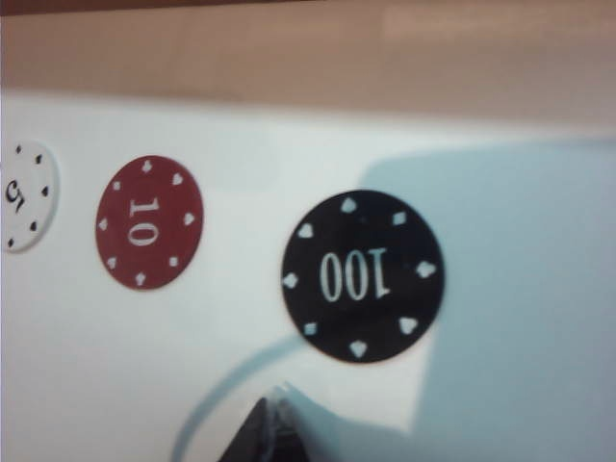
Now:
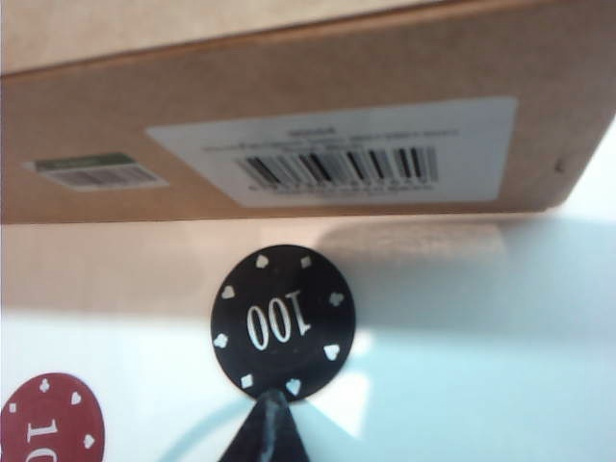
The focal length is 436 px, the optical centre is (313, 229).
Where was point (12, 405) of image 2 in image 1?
[116, 183]
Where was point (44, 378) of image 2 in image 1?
[147, 160]
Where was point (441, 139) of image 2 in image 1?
out of view
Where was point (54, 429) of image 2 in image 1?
[155, 206]
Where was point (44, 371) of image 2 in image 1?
[146, 153]
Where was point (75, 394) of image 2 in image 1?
[176, 175]
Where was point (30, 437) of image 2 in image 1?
[133, 212]
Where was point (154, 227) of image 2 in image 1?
[261, 12]
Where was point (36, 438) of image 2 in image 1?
[138, 213]
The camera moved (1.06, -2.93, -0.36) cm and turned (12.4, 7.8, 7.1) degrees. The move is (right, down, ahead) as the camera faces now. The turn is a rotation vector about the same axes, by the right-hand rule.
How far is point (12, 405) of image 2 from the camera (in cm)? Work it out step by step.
Same point in image 1: (116, 183)
Lens distortion: small
Without the rotation = (116, 183) rotated by (-12.4, -7.8, -7.1) degrees = (39, 309)
Parallax in y = 309 - 405 = -96 px
Pixels from centre = 309 - 229 = 80 px
Depth = (focal length * move down - pixels from centre * move ahead) / parallax = (436 * (-2.93) - 80 * (-0.36)) / (-96) = (-1277.48 - (-28.8)) / (-96) = -1248.68 / (-96) = 13.0 cm
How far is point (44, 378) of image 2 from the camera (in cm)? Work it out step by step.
Same point in image 1: (147, 160)
Lens distortion: small
Without the rotation = (147, 160) rotated by (-12.4, -7.8, -7.1) degrees = (74, 280)
Parallax in y = 280 - 378 = -98 px
Pixels from centre = 280 - 229 = 51 px
Depth = (focal length * move down - pixels from centre * move ahead) / parallax = (436 * (-2.93) - 51 * (-0.36)) / (-98) = (-1277.48 - (-18.36)) / (-98) = -1259.12 / (-98) = 12.8 cm
